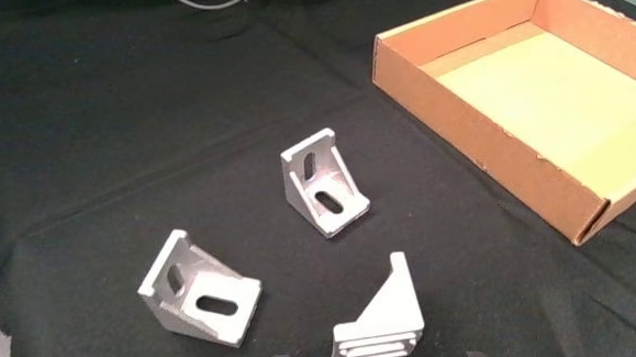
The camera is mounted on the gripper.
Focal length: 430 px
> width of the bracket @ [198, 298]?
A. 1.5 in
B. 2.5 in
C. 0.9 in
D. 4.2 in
A
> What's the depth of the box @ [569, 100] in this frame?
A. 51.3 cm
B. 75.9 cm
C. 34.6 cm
C
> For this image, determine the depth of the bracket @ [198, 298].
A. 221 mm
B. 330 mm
A
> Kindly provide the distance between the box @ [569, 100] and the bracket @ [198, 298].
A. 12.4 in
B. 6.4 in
A
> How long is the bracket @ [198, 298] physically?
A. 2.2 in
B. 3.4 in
A
